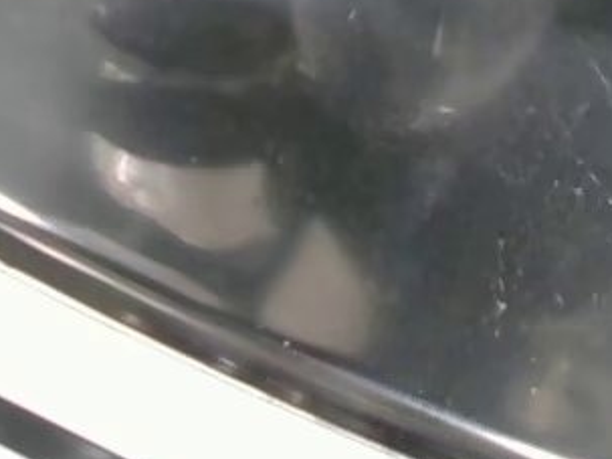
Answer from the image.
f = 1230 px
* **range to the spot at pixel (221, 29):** 15 centimetres
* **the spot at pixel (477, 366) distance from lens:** 14 centimetres
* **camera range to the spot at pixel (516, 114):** 15 centimetres
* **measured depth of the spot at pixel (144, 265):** 14 centimetres
